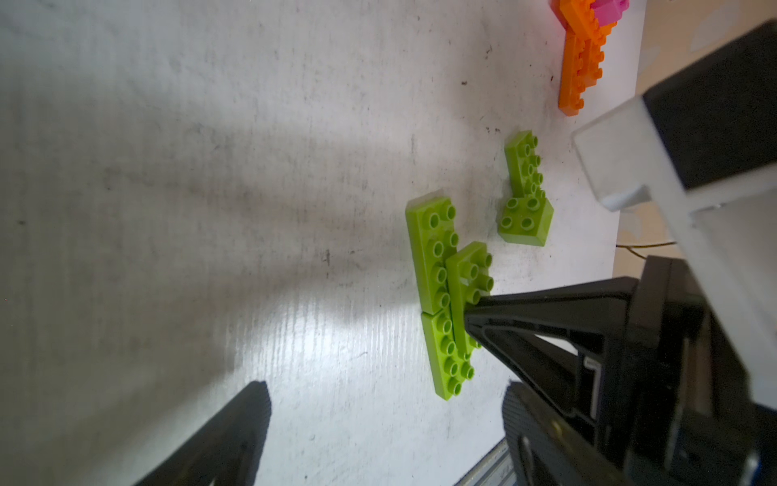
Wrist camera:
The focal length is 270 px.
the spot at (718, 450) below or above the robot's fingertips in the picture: below
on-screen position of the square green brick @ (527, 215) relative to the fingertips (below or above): above
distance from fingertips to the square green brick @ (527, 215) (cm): 17.6
